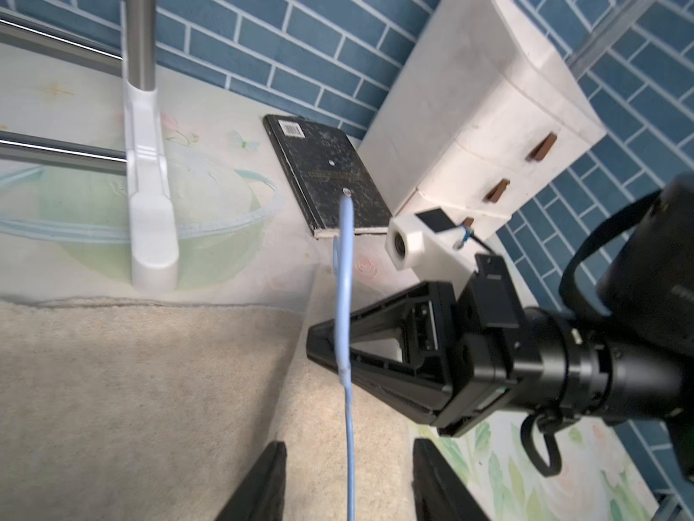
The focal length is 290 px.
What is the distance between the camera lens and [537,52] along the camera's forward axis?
541 mm

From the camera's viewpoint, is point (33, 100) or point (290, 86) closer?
point (33, 100)

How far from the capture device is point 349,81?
566 mm

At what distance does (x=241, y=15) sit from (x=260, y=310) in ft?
1.396

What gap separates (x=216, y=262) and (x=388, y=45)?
18.90 inches

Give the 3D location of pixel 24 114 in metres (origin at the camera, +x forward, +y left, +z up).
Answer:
(0.290, 0.308, 0.130)

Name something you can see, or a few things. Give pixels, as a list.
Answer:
- blue wire hanger [345, 289]

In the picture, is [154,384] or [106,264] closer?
[154,384]

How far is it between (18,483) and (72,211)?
0.194 m

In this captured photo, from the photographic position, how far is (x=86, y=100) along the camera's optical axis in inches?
13.08

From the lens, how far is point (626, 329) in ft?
0.453

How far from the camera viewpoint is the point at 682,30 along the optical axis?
0.519m

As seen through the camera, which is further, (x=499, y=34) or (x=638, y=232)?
(x=499, y=34)

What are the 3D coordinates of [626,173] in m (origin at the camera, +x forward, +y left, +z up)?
(0.562, -0.534, 0.154)

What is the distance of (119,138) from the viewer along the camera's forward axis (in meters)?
0.324

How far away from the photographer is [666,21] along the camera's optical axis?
53.5cm

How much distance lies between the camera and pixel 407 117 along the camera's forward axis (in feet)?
1.490

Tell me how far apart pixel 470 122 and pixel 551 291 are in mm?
474
